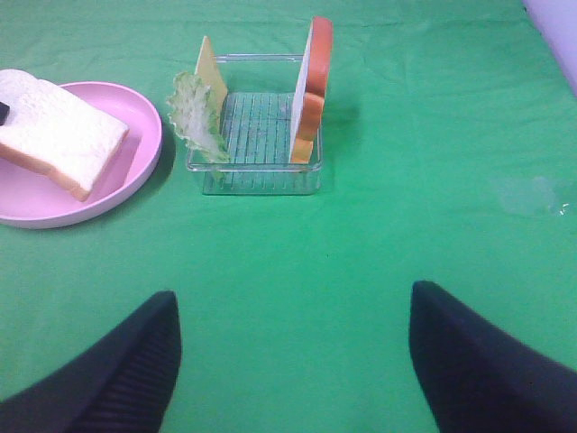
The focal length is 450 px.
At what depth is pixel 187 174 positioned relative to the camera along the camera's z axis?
483 mm

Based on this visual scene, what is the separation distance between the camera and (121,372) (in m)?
0.081

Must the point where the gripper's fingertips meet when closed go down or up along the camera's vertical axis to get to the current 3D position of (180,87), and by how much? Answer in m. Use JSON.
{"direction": "up", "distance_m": 0.139}

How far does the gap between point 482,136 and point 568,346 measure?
0.805 ft

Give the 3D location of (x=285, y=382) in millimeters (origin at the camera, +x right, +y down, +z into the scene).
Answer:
(-2, 137, 341)

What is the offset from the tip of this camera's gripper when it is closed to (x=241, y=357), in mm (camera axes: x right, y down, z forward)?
(-37, 92, 234)

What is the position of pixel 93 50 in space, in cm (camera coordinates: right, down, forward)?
(-27.6, -21.0, 64.2)

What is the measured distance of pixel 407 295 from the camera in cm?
38.7

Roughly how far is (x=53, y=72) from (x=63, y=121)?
0.546 ft

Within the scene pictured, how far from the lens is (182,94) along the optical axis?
1.423ft

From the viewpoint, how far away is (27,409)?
68 millimetres

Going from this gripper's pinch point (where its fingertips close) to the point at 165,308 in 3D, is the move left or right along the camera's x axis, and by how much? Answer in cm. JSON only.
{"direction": "left", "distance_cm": 2.9}

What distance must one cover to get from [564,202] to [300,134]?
27.1 centimetres

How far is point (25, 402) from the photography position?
70 millimetres

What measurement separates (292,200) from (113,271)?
18.1 centimetres

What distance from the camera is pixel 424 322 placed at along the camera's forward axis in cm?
10.9

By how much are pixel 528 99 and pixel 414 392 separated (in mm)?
401

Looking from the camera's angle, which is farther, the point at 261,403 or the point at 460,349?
the point at 261,403

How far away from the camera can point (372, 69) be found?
0.604 meters

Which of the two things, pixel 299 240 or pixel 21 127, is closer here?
pixel 299 240

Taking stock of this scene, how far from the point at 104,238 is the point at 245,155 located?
0.554 ft

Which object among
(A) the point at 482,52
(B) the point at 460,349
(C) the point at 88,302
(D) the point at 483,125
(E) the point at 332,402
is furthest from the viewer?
(A) the point at 482,52

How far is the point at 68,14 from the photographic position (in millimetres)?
709

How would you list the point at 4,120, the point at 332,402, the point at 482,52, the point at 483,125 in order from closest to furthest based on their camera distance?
the point at 332,402, the point at 4,120, the point at 483,125, the point at 482,52

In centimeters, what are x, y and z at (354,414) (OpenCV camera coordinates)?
(4.8, 15.4, 32.6)

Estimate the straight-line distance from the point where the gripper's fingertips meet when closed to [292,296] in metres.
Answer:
0.272

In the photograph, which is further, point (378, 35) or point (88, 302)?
point (378, 35)
